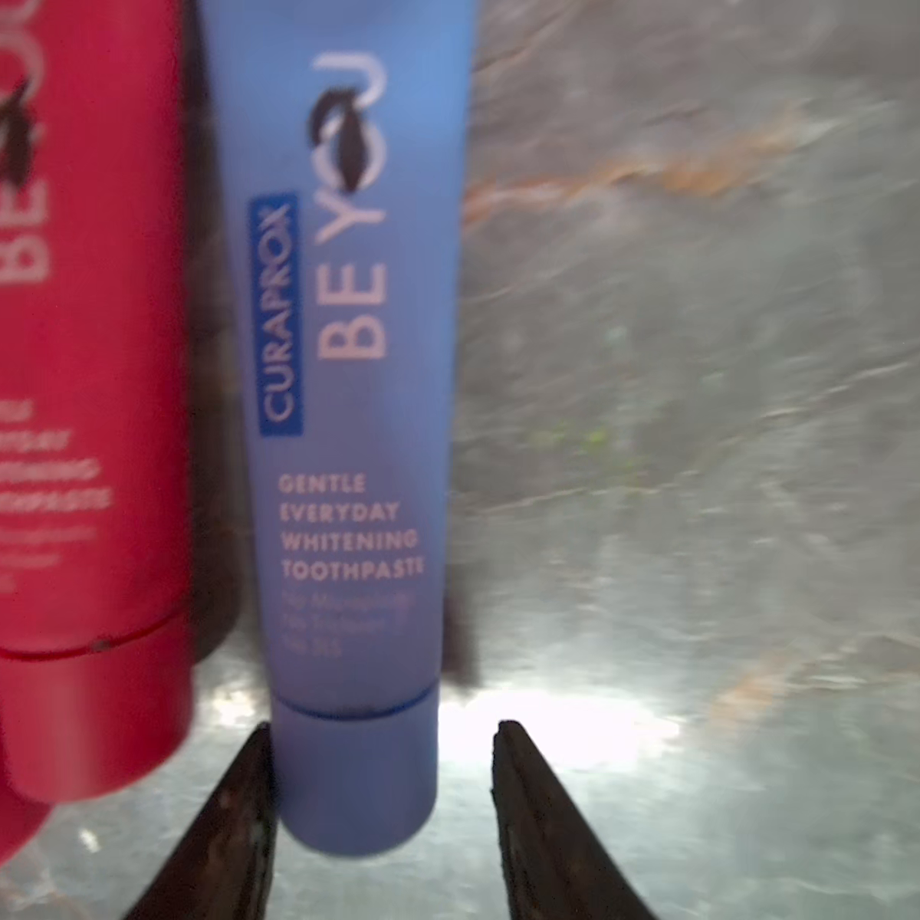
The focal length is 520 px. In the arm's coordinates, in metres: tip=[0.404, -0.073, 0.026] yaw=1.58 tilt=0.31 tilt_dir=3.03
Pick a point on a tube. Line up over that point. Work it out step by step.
Tube: at (348, 174)
Where the gripper would land: (387, 748)
Error right in the picture ≈ -0.006 m
Error up in the picture ≈ 0.088 m
Picture right, in the arm's axes = (cos(yaw), sin(yaw)) = (cos(1.58), sin(1.58)) = (-0.009, 1.000)
Picture up, in the arm's axes = (-sin(yaw), cos(yaw)) = (-1.000, -0.009)
Move = error right × picture right + error up × picture up = -0.006 × (-0.009, 1.000) + 0.088 × (-1.000, -0.009) = (-0.088, -0.007) m
New position = tip + move = (0.404, -0.073) + (-0.088, -0.007) = (0.316, -0.080) m
Distance to move = √((-0.088)² + (-0.007)²) = 0.088 m
Already lined up (within 0.02 m)? 0.088 ≥ 0.02, so no
